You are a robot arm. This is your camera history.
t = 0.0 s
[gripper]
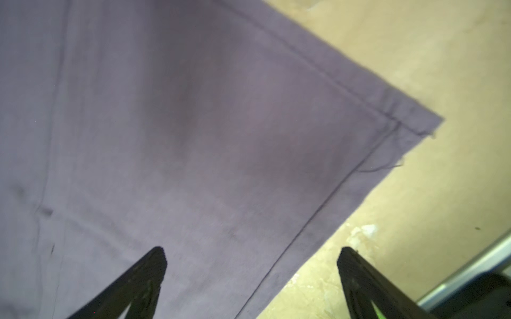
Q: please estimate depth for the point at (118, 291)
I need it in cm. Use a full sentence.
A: The point at (118, 291) is at a depth of 6.5 cm.
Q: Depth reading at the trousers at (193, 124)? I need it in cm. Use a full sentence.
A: The range from the camera to the trousers at (193, 124) is 13.7 cm.
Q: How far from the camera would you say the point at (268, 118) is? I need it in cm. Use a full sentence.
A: The distance from the camera to the point at (268, 118) is 12.8 cm.
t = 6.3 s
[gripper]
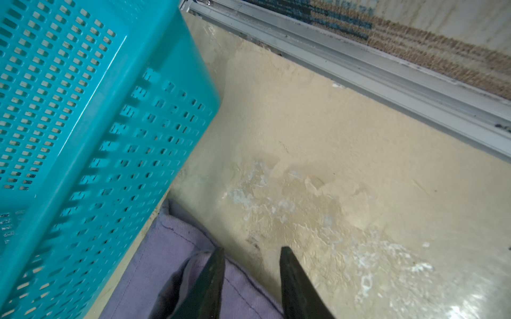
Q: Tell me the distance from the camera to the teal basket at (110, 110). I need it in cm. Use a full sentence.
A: From the viewpoint of this photo, the teal basket at (110, 110) is 7.6 cm away.
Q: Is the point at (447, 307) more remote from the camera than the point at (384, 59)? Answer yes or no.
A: no
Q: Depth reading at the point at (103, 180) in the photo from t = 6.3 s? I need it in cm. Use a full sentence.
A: The distance from the camera to the point at (103, 180) in the photo from t = 6.3 s is 10.6 cm.
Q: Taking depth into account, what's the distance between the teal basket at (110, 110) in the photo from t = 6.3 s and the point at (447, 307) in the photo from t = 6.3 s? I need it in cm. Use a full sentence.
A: The real-world distance between the teal basket at (110, 110) in the photo from t = 6.3 s and the point at (447, 307) in the photo from t = 6.3 s is approximately 20.2 cm.
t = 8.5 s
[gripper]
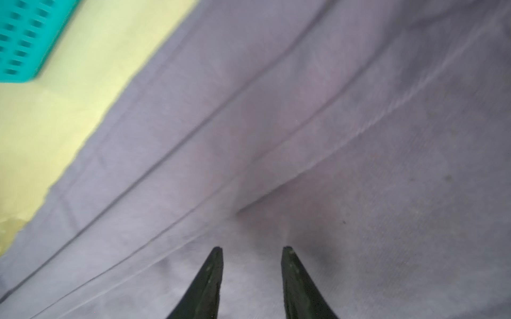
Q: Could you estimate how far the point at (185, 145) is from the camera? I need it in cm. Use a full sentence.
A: The point at (185, 145) is at a depth of 13.3 cm.
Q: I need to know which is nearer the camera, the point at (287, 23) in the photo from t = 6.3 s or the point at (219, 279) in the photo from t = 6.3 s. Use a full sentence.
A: Of the point at (287, 23) in the photo from t = 6.3 s and the point at (219, 279) in the photo from t = 6.3 s, the one in front from the camera's view is the point at (219, 279) in the photo from t = 6.3 s.
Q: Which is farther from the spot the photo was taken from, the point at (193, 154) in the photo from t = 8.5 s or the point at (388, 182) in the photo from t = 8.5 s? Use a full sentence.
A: Ranking the point at (193, 154) in the photo from t = 8.5 s and the point at (388, 182) in the photo from t = 8.5 s by depth, the farther comes out as the point at (193, 154) in the photo from t = 8.5 s.
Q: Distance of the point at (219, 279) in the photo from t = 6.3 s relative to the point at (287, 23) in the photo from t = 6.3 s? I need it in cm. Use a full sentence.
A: Between the point at (287, 23) in the photo from t = 6.3 s and the point at (219, 279) in the photo from t = 6.3 s, the distance is 25.5 cm.
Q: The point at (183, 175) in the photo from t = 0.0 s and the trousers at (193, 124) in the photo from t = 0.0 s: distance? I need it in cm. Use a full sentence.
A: The vector from the point at (183, 175) in the photo from t = 0.0 s to the trousers at (193, 124) in the photo from t = 0.0 s has a length of 4.3 cm.
